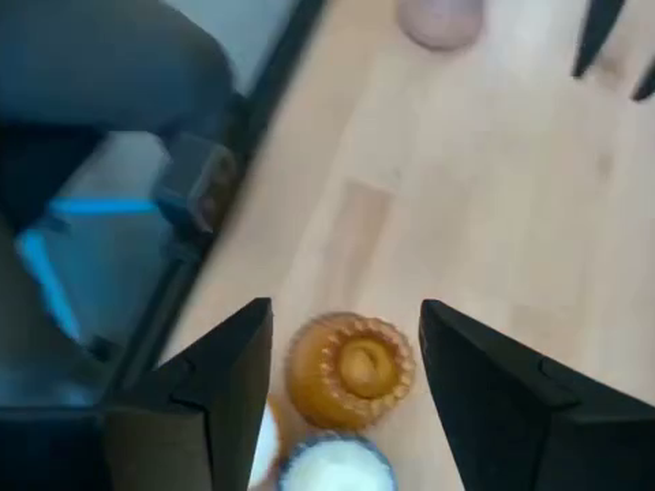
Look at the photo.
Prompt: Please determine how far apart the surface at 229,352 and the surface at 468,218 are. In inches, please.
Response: approximately 10.1 in

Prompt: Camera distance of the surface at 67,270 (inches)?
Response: approximately 35.2 in

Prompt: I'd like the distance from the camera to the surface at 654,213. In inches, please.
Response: approximately 12.5 in

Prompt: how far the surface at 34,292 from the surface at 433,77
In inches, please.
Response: approximately 19.5 in

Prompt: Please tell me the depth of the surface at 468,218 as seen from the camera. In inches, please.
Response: approximately 12.0 in

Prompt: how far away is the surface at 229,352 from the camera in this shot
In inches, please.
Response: approximately 3.0 in

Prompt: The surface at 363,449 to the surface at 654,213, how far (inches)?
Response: approximately 10.3 in

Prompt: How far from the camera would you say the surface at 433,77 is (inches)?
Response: approximately 13.2 in

